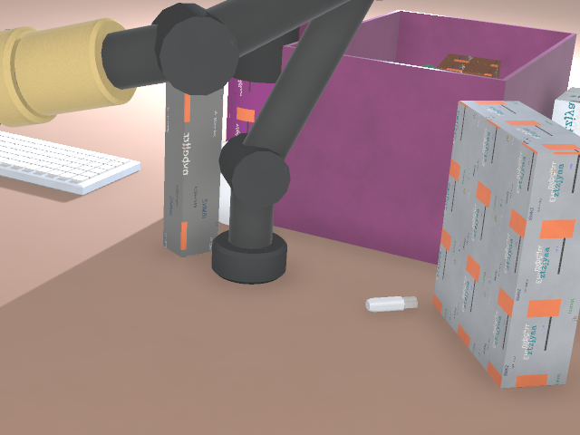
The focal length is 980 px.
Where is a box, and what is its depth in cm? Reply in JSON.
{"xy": [512, 242], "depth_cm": 82.7}
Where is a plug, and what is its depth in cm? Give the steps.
Position in the image: (391, 304)
Edge pixels: (366, 305), (417, 302)
Apparent size = sqrt((417 - 366)**2 + (305 - 302)**2) = 51 px
True size ~ 5.4 cm
Distance = focal length * true size / apparent size = 980 * 5.4 / 51 = 103.8 cm
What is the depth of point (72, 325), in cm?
91.6
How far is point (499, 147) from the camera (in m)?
0.85
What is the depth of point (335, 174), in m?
1.13
